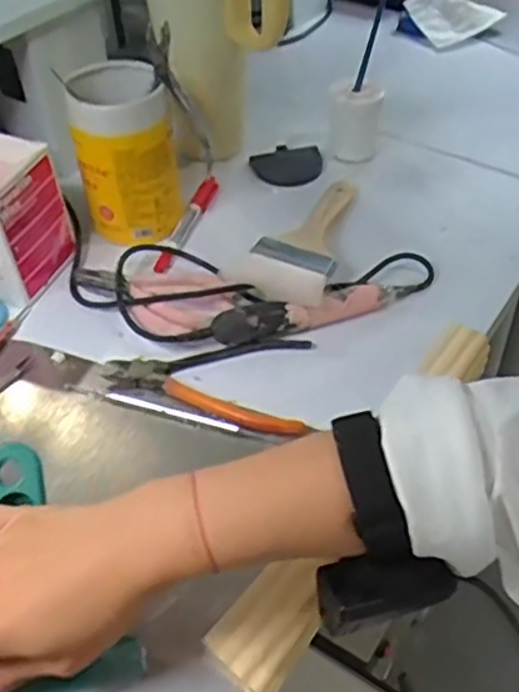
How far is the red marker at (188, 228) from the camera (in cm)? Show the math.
Edges: (216, 178), (155, 272)
Real size across the view ≈ 10.1 cm
Apparent size = √((216 − 155)² + (272 − 178)²) = 112 px
Focal length ≈ 730 px
Depth = focal length × real size ÷ apparent size = 730 × 10.1 ÷ 112 = 65.8 cm
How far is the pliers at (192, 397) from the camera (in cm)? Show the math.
Edges: (107, 363), (312, 431)
Real size across the view ≈ 15.8 cm
Apparent size = √((312 − 107)² + (431 − 363)²) = 216 px
Depth = focal length × real size ÷ apparent size = 730 × 15.8 ÷ 216 = 53.4 cm
